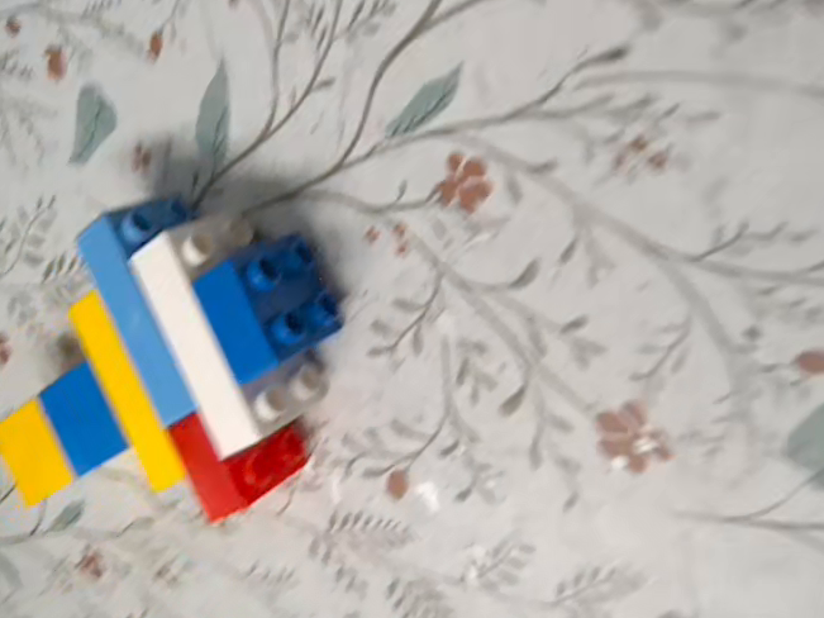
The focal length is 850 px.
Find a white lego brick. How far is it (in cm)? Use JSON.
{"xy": [242, 416], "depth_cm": 24.6}
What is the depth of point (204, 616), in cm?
33.6
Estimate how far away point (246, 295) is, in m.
0.24
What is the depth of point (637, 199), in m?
0.20
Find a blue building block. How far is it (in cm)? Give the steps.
Position in the image: (267, 305)
Opposite edges: (240, 250), (295, 356)
Size in pixels = √((295 − 240)² + (356 − 250)²) = 119 px
Physical size ≈ 3.2 cm
Distance = focal length × physical size / size in pixels = 850 × 3.2 / 119 = 22.9 cm
